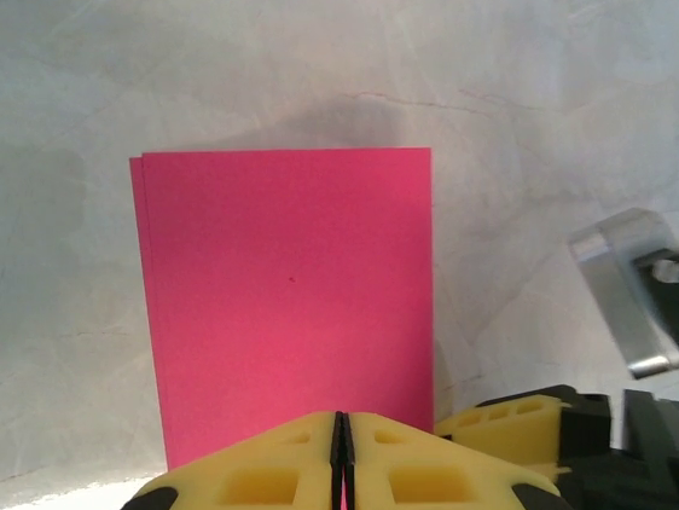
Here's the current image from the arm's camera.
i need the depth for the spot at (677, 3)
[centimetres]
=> About 27.0 cm.
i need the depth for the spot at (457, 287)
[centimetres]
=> About 19.2 cm.
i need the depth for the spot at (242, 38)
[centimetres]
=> About 13.2 cm.
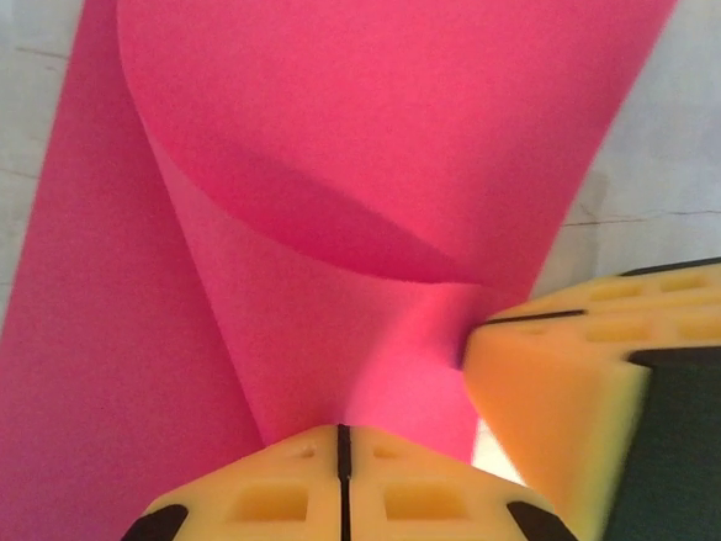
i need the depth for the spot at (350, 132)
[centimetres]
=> About 7.7 cm.
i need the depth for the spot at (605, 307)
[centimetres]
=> About 9.3 cm.
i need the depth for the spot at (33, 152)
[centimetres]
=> About 5.9 cm.
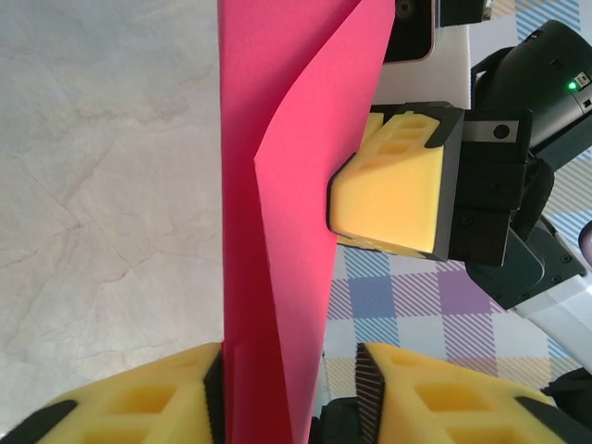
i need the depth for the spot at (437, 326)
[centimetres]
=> About 70.2 cm.
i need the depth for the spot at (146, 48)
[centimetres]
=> About 34.5 cm.
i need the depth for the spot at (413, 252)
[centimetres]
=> About 12.0 cm.
